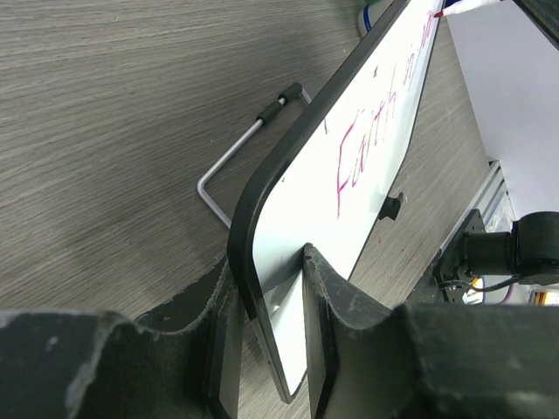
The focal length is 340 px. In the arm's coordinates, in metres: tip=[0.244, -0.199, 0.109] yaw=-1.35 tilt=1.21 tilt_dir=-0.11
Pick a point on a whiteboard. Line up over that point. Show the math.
Whiteboard: at (317, 192)
Spot straight below the gripper: (177, 263)
Offset right in the image ~ 0.002 m
Offset up in the image ~ 0.023 m
Image right, in the arm's axes = (cos(yaw), sin(yaw)) = (cos(-1.35), sin(-1.35)) = (0.219, -0.976)
Image up, in the arm's axes = (-sin(yaw), cos(yaw)) = (0.976, 0.219)
Move = offset right * image right + offset up * image up = 0.002 * (0.219, -0.976) + 0.023 * (0.976, 0.219) = (0.023, 0.003) m
New position = tip + move = (0.244, -0.199) + (0.023, 0.003) = (0.267, -0.196) m
Length of the move = sqrt(0.023**2 + 0.003**2) = 0.023 m
Lined up before the move (within 0.02 m)? 0.023 >= 0.02, so no
